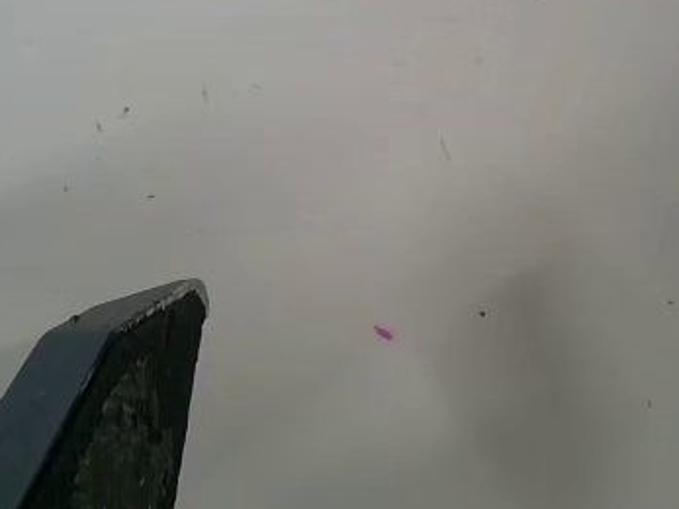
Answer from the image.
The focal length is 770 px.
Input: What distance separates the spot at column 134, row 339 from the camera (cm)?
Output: 8.0 centimetres
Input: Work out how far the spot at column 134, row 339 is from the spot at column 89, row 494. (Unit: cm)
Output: 1.7 centimetres
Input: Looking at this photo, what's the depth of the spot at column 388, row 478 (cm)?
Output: 13.4 centimetres
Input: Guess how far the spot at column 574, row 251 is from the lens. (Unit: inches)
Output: 6.2 inches
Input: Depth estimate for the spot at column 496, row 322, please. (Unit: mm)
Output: 151 millimetres
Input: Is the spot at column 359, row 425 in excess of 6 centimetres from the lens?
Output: Yes
